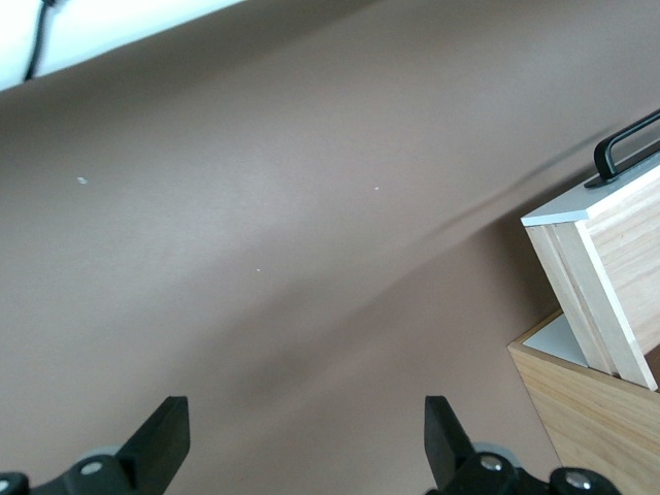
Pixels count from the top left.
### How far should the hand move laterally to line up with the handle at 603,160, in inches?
right by 10.1in

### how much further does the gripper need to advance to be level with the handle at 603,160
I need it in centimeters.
20.9cm

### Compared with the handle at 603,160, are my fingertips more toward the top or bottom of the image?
bottom

